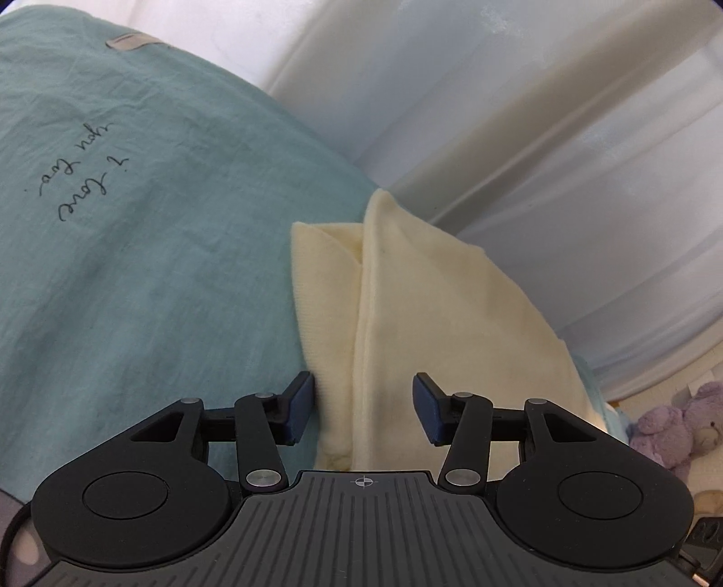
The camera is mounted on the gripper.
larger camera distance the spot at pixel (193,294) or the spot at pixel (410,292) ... spot at pixel (410,292)
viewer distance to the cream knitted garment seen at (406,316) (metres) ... 0.202
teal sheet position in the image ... (135,249)
